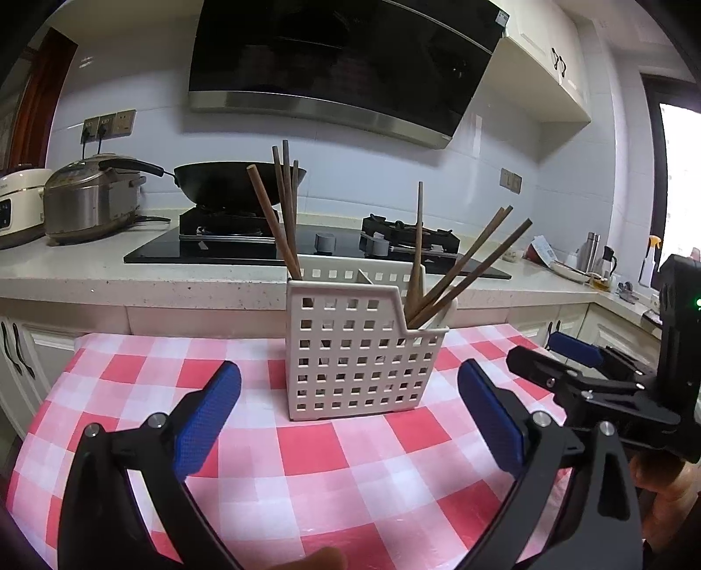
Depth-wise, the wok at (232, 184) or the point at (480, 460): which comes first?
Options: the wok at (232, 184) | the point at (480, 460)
the point at (480, 460)
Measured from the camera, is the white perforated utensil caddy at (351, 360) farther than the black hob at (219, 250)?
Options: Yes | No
No
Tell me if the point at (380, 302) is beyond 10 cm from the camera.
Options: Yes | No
Yes
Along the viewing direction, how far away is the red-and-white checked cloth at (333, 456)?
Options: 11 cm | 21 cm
21 cm
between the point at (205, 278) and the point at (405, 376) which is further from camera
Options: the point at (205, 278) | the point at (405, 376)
the point at (205, 278)
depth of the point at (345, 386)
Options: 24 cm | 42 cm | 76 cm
24 cm
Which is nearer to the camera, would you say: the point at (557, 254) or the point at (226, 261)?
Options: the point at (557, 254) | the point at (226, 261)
the point at (226, 261)
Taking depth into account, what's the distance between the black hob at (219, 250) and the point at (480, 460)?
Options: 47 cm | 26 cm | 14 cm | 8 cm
47 cm
